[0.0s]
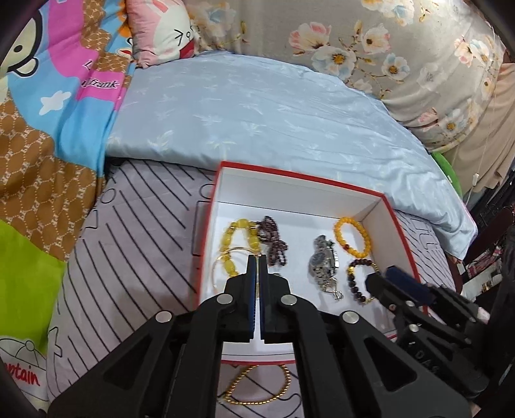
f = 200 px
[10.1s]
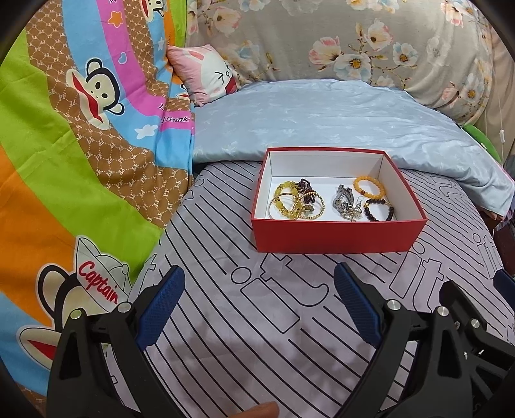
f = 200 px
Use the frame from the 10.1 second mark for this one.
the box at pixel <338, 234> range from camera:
21.7 cm.
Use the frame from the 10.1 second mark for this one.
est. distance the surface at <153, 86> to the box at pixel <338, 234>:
72.6 cm.
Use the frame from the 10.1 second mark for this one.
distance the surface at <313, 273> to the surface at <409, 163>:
35.0 cm.
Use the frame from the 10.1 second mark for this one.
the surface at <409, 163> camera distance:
34.4 cm.
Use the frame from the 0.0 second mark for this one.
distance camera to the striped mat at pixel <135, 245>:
18.1 cm.
